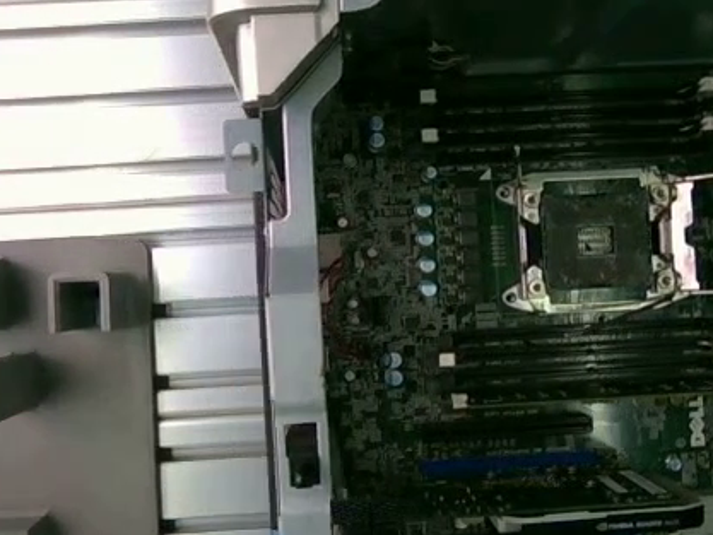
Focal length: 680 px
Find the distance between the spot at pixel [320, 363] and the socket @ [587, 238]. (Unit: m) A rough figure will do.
around 0.21m

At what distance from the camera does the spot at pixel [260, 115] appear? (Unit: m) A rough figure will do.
around 0.23m

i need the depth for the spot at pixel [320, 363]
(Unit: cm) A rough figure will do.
around 21cm

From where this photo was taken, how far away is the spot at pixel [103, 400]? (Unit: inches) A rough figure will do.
around 14in

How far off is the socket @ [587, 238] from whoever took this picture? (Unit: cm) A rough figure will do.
around 36cm

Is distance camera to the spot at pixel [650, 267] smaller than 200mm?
no

